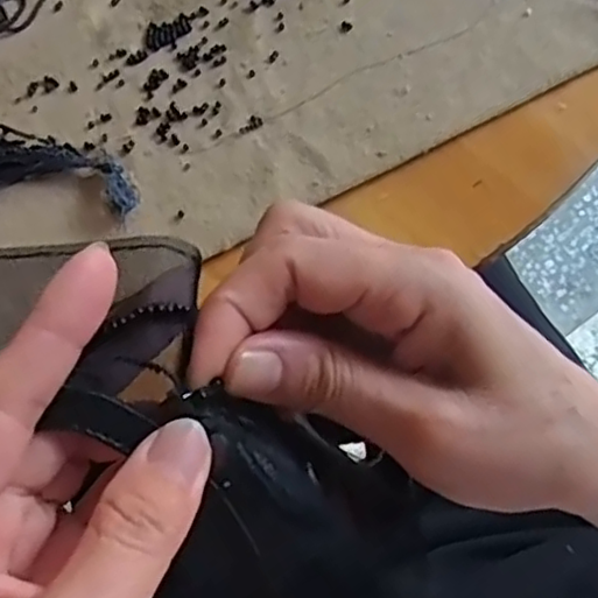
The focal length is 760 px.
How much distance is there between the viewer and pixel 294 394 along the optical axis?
204mm

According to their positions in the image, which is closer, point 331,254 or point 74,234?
point 331,254

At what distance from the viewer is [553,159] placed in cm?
42.5

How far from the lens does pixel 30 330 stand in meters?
0.174

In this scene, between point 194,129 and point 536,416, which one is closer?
point 536,416

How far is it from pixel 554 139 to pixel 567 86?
0.035m

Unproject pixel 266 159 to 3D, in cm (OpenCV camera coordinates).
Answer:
(-1.8, -7.9, 42.6)

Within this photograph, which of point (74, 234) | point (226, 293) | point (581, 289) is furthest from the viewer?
point (581, 289)

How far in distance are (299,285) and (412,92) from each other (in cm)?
27.0

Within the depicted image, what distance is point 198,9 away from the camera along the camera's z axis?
0.463m

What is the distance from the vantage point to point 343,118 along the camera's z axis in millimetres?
433

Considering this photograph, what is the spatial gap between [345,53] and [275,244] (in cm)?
28.2

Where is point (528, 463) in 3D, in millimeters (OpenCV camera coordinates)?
(59, 42, 199)

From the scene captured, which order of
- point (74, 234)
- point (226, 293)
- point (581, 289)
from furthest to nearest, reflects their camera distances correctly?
1. point (581, 289)
2. point (74, 234)
3. point (226, 293)

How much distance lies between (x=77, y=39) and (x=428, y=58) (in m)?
0.212

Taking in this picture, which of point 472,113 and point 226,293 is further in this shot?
point 472,113

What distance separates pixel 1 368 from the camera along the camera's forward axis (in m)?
0.171

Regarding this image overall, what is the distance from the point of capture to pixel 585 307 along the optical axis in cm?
115.5

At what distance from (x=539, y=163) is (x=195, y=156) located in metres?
0.193

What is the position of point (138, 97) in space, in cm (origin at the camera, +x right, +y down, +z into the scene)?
(-9.5, -11.9, 44.4)

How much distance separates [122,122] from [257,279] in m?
0.276

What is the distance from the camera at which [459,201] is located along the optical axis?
418 millimetres

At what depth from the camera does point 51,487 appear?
0.200 m
